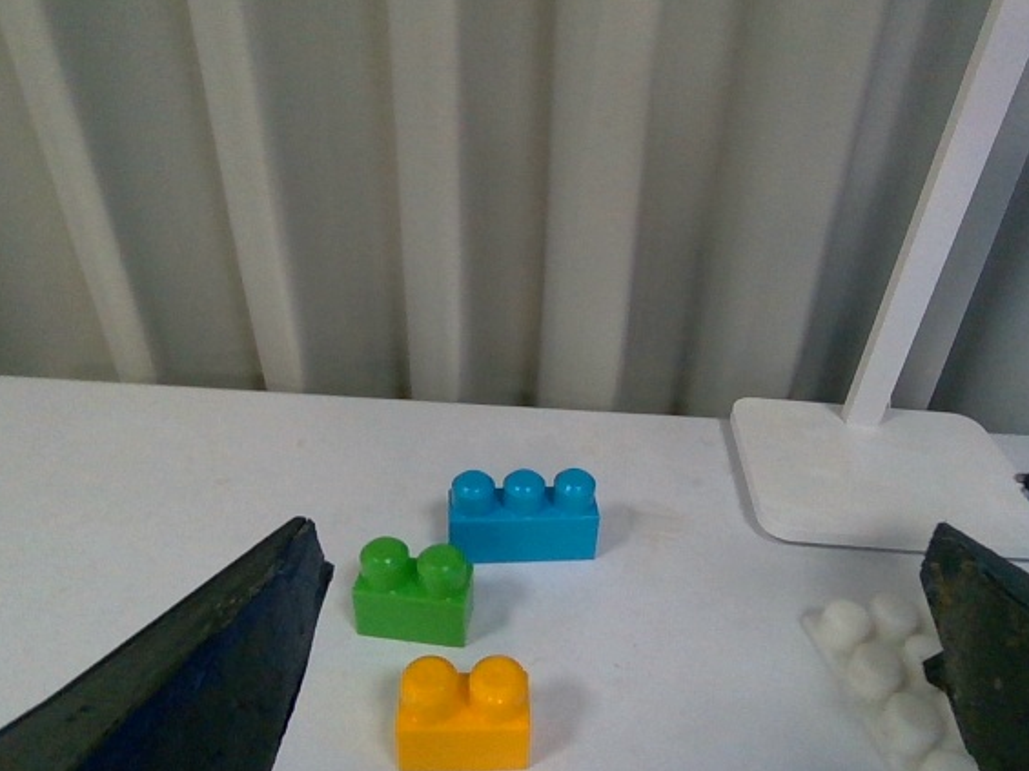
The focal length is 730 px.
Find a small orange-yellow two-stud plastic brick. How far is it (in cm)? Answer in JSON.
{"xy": [465, 722], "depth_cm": 34.1}
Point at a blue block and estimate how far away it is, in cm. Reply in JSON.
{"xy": [518, 522], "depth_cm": 46.3}
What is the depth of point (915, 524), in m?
0.521
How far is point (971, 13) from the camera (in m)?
0.538
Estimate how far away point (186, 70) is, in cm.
56.8
